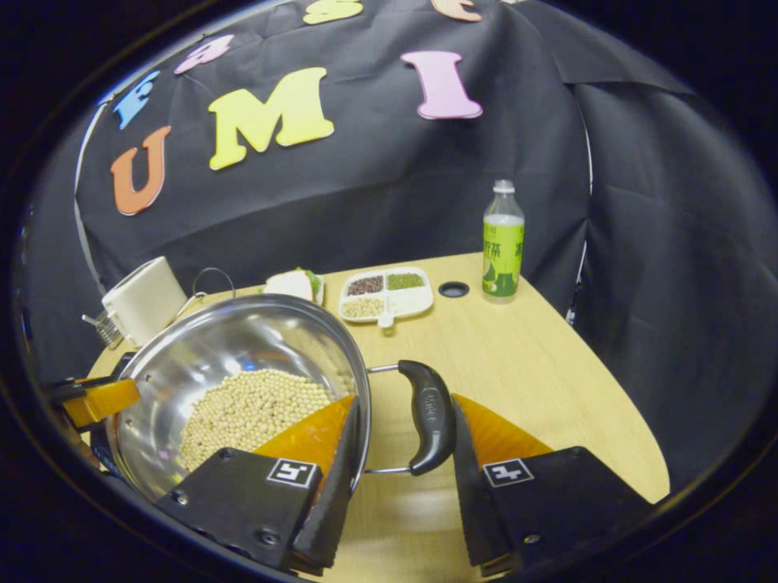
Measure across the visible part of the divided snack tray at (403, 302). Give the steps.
Physical span ≈ 16.7 cm
Edge pixels: (338, 303), (432, 292)
Apparent span = sqrt((432 - 338)^2 + (303 - 292)^2) = 95 px
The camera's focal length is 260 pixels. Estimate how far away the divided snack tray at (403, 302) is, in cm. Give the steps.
Distance from the camera = focal length * physical span / apparent span = 260 * 16.7 / 95 = 45.7 cm
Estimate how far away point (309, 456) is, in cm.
7.7
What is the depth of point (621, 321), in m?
0.57
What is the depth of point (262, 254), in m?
0.66
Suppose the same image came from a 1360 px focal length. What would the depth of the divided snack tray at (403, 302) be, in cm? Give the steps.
Distance from the camera = focal length * physical span / apparent span = 1360 * 16.7 / 95 = 239.1 cm
